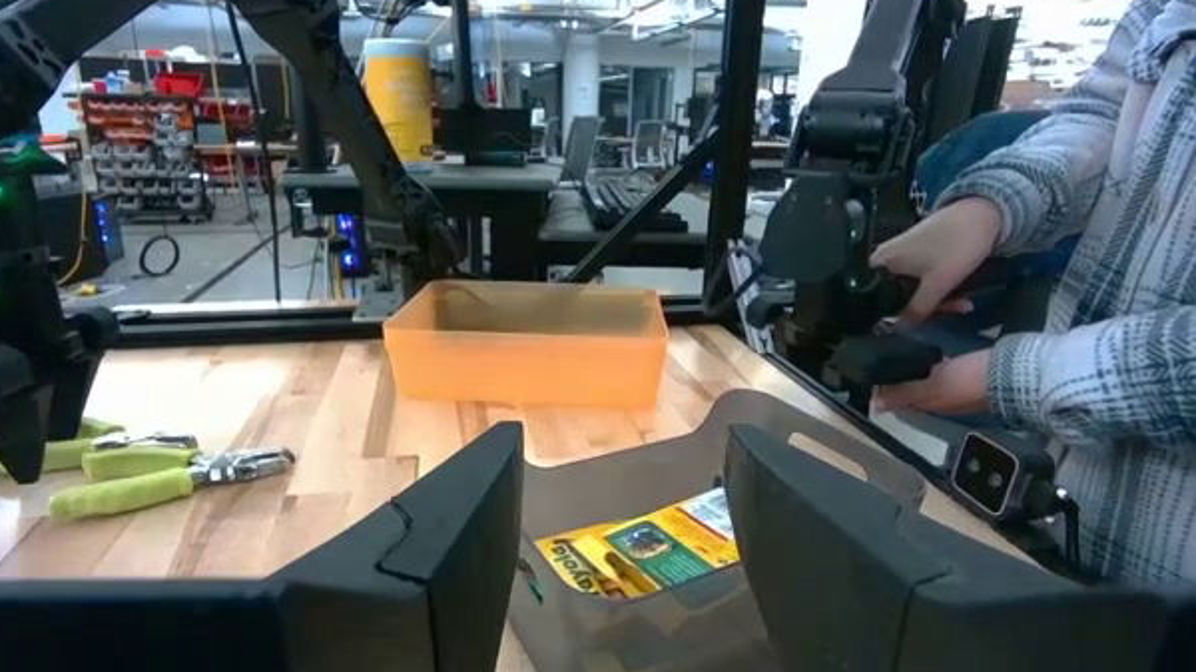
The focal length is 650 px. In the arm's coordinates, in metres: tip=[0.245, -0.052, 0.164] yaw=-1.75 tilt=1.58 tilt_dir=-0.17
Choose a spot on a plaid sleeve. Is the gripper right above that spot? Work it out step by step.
Plaid sleeve: at (1041, 176)
Spot straight below the gripper: below the picture
Error right in the picture: about 0.292 m
Error up in the picture: about 0.325 m
Picture right, in the arm's axes = (cos(yaw), sin(yaw)) = (cos(-1.75), sin(-1.75)) = (-0.178, -0.984)
Picture up, in the arm's axes = (-sin(yaw), cos(yaw)) = (0.984, -0.178)
Move = error right * picture right + error up * picture up = 0.292 * (-0.178, -0.984) + 0.325 * (0.984, -0.178) = (0.268, -0.345) m
Target = tip + move = (0.245, -0.052) + (0.268, -0.345) = (0.513, -0.397) m
Distance to move = sqrt(0.268^2 + (-0.345)^2) = 0.437 m
Lined up (within 0.02 m)? 0.437 >= 0.02, so no
